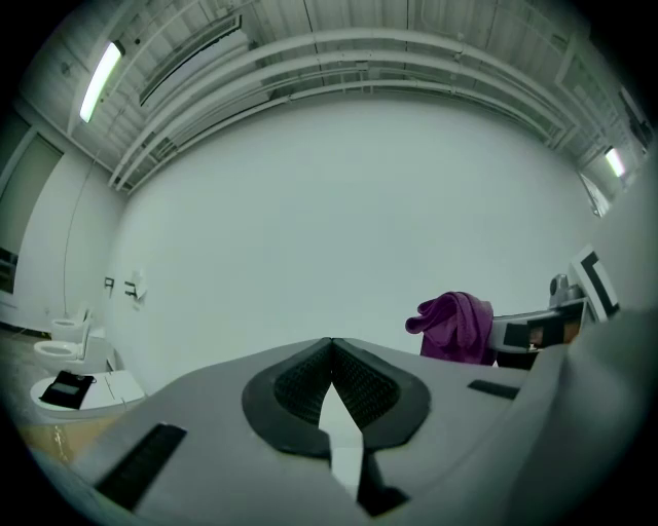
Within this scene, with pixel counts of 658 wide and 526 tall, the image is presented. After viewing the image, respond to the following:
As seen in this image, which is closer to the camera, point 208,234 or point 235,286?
point 235,286

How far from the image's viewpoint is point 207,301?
1.883 feet

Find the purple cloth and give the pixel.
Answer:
(455,325)

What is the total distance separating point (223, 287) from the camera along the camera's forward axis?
1.909ft

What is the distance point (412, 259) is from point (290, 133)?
1098 millimetres

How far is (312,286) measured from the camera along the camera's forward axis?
53.1 centimetres

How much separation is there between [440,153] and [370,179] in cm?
48.5

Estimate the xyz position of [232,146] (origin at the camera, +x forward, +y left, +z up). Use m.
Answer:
(0.944, 0.769, 0.930)

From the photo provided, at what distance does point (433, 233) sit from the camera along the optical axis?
52.3 centimetres

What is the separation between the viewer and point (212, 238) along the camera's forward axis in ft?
2.219

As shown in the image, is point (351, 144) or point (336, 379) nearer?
point (336, 379)

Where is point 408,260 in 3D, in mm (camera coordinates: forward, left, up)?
(509, -278, 8)

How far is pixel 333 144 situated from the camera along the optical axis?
748mm

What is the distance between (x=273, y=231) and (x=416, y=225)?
0.576 m

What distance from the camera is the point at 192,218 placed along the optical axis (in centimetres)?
76.3

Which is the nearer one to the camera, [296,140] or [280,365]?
[280,365]

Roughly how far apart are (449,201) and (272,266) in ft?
2.605

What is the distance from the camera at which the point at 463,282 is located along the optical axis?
45.5cm
